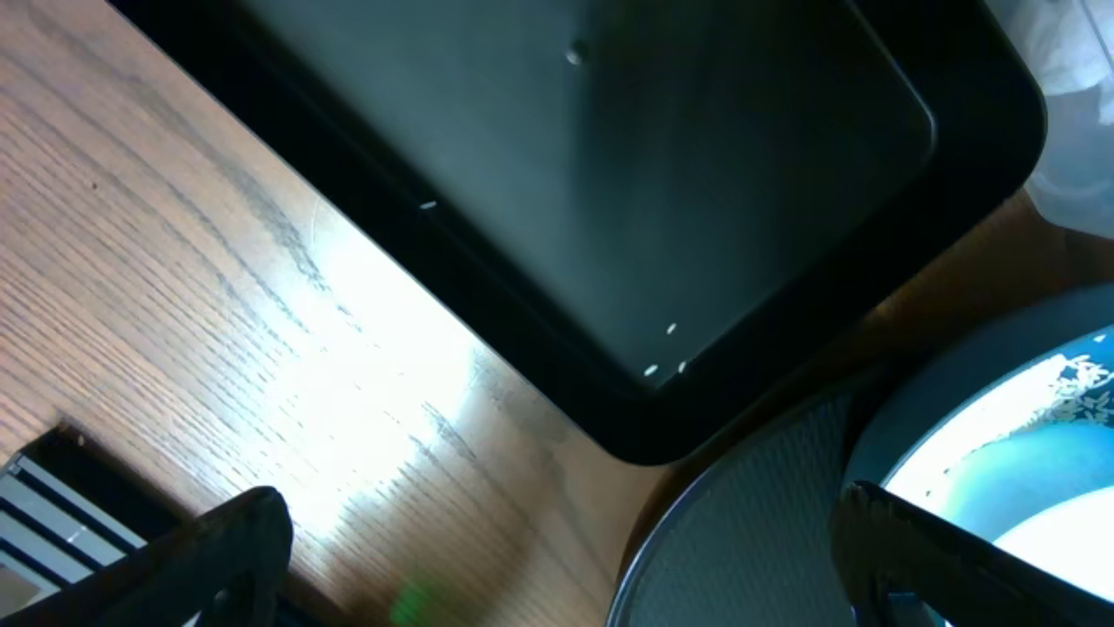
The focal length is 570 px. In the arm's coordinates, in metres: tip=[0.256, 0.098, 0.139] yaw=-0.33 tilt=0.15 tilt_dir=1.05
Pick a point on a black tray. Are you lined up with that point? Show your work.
Black tray: pixel (784, 140)
Spot straight below the gripper: (549, 284)
Offset right in the image ~ 0.092 m
Offset up in the image ~ 0.060 m
Image right, in the arm's axes = (cos(yaw), sin(yaw)) = (cos(-0.33), sin(-0.33)) = (0.946, -0.324)
Image up, in the arm's axes = (-sin(yaw), cos(yaw)) = (0.324, 0.946)
Move = offset right * image right + offset up * image up = 0.092 * (0.946, -0.324) + 0.060 * (0.324, 0.946) = (0.106, 0.027) m
Target = tip + move = (0.256, 0.098) + (0.106, 0.027) = (0.362, 0.125) m
Distance to move = sqrt(0.106**2 + 0.027**2) = 0.109 m
Lined up (within 0.02 m)? 0.109 >= 0.02, so no
